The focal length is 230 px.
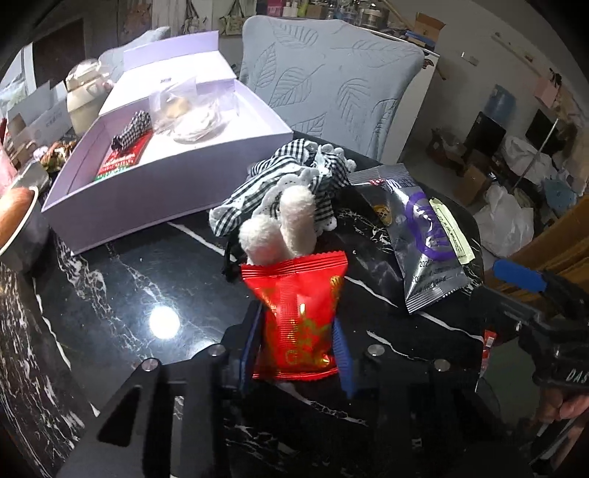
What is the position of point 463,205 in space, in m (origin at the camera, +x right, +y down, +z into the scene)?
(1.460, -0.373, 1.512)

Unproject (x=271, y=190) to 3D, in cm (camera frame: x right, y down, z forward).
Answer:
(-1.1, -3.0, 11.3)

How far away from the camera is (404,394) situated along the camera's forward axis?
0.171ft

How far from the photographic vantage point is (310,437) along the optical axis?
0.093 metres

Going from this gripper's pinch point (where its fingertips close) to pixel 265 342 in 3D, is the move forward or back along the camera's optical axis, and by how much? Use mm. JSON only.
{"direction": "back", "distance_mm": 30}

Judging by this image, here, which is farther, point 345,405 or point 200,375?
point 345,405

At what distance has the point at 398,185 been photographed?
0.153 m

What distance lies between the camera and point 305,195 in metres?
0.108

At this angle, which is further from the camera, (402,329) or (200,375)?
(402,329)

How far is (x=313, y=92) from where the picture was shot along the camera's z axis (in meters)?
0.425

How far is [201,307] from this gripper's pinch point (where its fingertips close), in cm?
5.8

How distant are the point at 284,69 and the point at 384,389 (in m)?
0.594

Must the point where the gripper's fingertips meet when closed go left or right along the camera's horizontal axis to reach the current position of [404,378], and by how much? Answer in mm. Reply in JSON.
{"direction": "right", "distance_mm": 37}

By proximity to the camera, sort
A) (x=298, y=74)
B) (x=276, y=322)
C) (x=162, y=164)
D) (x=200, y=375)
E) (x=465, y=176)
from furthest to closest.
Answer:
(x=465, y=176)
(x=298, y=74)
(x=162, y=164)
(x=276, y=322)
(x=200, y=375)

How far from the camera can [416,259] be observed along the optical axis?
0.137 metres

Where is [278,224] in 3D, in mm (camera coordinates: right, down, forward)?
(-7, -11, 107)

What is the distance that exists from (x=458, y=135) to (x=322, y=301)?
274.6 cm

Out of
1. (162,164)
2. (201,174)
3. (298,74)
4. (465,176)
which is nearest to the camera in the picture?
(162,164)

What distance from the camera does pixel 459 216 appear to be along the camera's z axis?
222 millimetres

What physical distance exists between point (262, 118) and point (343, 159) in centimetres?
10.4

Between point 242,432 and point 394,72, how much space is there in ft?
1.926

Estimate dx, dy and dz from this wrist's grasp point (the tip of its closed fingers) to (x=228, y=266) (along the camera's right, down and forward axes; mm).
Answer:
(-44, -23, 17)

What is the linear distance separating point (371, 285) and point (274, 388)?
0.096 m

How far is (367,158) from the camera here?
0.850 feet

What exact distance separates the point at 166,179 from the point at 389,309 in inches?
7.20

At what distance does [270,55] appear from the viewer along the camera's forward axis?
0.400m
